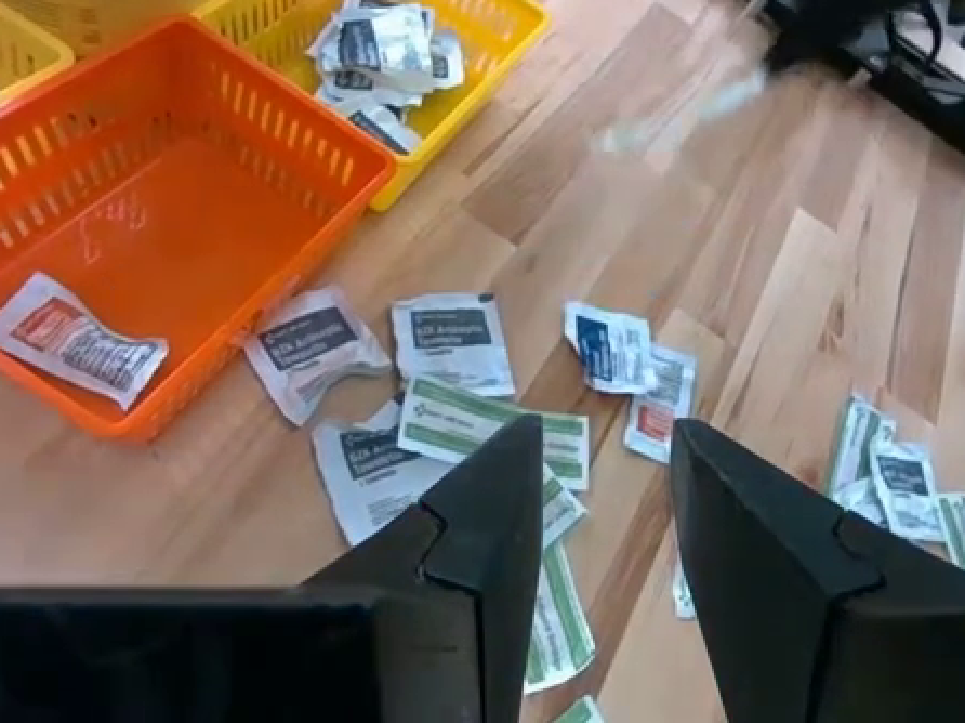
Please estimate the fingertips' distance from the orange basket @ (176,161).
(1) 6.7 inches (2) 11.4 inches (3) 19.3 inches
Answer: 2
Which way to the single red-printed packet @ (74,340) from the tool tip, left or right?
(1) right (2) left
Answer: 2
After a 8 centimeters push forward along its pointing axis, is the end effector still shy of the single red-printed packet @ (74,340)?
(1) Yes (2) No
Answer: 1
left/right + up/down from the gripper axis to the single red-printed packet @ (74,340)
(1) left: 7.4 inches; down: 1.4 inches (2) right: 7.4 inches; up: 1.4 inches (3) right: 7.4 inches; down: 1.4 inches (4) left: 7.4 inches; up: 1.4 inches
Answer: 1
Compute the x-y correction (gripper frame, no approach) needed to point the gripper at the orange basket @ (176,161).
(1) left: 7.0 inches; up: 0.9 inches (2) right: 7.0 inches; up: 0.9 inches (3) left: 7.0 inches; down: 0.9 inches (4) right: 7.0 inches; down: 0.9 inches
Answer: 1
